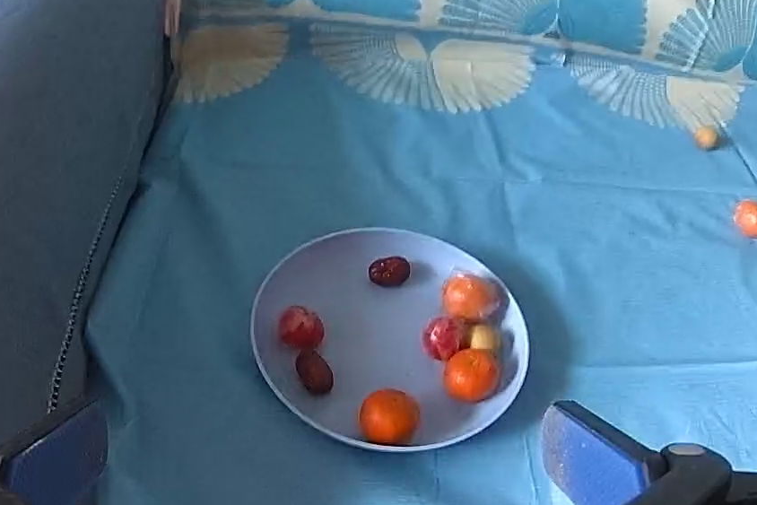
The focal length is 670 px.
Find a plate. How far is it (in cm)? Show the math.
Location: (370, 348)
Edges: (251, 339), (527, 339)
Span in pixels = 527 - 251 = 276 px
Actual span ≈ 19.7 cm
Distance = focal length * actual span / span in pixels = 670 * 19.7 / 276 = 47.8 cm
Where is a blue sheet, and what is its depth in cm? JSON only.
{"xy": [674, 324], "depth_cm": 50.5}
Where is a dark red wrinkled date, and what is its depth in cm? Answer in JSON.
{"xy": [390, 271], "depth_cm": 51.4}
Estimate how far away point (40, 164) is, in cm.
43.1
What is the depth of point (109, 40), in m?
0.571
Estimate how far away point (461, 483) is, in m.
0.404
